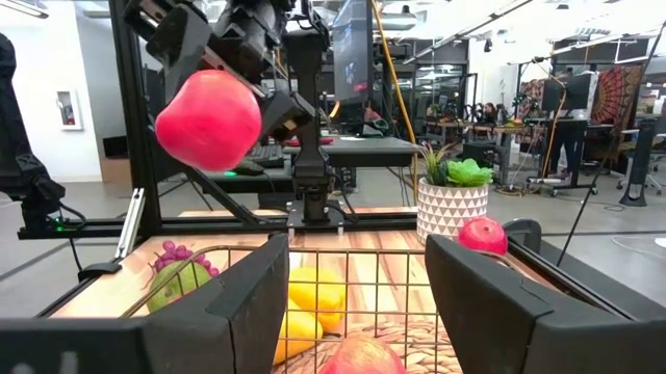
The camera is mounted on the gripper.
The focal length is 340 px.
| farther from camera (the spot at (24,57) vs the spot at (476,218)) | The spot at (24,57) |
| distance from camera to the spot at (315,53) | 0.64m |
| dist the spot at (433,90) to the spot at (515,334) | 5.83m |
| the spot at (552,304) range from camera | 0.06m |
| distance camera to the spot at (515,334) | 0.06m |
